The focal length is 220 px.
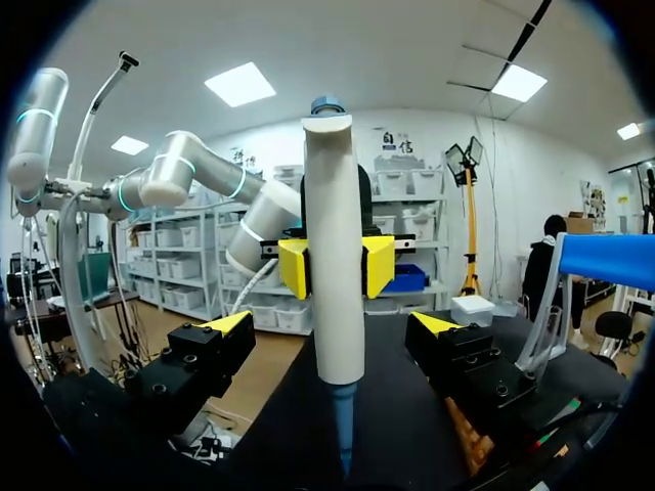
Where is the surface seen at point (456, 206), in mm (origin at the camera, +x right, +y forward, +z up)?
(1422, 2145, 371)

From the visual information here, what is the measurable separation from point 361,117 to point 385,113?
306mm

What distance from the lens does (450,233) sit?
5.805ft

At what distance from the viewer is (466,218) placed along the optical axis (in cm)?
213.3

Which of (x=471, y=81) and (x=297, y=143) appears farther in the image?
(x=297, y=143)

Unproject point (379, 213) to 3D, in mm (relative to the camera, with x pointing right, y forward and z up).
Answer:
(487, 2178, 262)

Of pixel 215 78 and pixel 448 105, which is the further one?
pixel 448 105

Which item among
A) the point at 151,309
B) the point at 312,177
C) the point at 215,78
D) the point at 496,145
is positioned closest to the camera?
the point at 312,177

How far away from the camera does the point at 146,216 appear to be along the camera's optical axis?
2.416 metres

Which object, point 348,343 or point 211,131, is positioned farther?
point 211,131

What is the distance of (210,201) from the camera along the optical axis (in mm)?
2216

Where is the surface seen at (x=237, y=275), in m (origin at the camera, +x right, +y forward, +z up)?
(-0.963, 2.052, -0.379)

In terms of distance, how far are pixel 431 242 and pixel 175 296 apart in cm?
313.4

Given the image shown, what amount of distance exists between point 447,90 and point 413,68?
57.5cm

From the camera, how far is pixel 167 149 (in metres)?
0.365

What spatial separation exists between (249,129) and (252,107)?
19.47 inches

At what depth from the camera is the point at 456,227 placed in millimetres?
2156

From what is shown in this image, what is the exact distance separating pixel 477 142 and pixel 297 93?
1920mm

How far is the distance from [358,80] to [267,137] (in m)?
1.411

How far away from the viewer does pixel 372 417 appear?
24.1 cm

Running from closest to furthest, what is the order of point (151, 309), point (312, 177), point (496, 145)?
1. point (312, 177)
2. point (496, 145)
3. point (151, 309)

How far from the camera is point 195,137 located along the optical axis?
42.5 centimetres

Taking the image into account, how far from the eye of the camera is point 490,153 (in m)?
2.068
